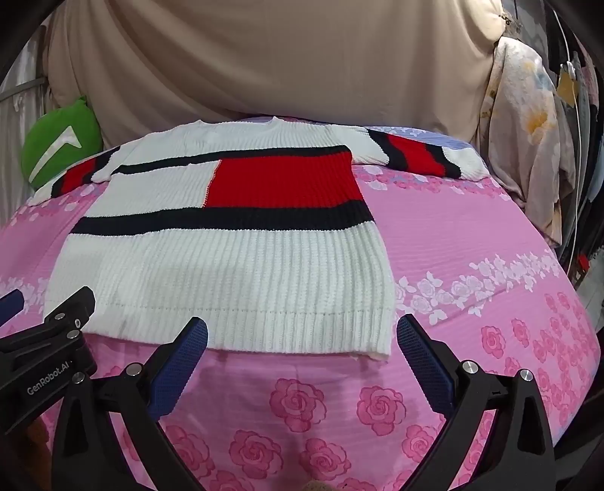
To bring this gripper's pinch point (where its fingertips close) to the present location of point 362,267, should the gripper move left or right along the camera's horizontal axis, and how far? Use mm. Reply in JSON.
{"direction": "right", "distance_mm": 49}

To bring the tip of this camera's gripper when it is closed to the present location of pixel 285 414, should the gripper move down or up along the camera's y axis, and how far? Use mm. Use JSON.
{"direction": "down", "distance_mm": 67}

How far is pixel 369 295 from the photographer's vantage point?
0.174 m

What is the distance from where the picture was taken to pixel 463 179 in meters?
0.418

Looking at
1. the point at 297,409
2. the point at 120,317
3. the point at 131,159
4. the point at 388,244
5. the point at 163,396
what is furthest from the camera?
the point at 131,159

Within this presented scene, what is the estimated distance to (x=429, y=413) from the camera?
120 mm

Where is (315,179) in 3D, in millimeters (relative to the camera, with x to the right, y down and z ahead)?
(17, -101, 316)

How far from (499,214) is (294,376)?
45.4 centimetres

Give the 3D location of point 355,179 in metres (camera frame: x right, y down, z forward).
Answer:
(0.081, -0.112, 0.343)

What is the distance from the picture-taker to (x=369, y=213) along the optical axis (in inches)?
9.66

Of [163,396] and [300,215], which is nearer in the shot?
[163,396]

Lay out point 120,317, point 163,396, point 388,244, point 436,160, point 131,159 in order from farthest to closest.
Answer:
point 436,160, point 131,159, point 388,244, point 120,317, point 163,396

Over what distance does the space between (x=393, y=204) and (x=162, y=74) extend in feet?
2.223

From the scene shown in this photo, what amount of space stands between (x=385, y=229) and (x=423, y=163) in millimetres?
269

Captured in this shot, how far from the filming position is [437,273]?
0.215 m

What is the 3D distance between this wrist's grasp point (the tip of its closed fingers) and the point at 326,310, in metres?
0.046

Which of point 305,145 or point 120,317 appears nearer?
point 120,317

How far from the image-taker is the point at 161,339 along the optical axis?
0.143 meters

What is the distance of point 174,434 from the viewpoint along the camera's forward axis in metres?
0.101

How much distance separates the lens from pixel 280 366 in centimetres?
14.9

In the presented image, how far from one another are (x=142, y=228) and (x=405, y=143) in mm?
542

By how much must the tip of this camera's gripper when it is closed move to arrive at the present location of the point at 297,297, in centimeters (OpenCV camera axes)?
(-0.6, -0.2, 5.1)

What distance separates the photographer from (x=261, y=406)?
127mm

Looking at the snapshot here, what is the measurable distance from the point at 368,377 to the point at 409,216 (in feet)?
0.717

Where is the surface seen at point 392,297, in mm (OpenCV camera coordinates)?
(68, 34, 168)

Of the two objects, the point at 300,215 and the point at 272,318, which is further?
the point at 300,215

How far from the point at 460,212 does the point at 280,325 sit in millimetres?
327
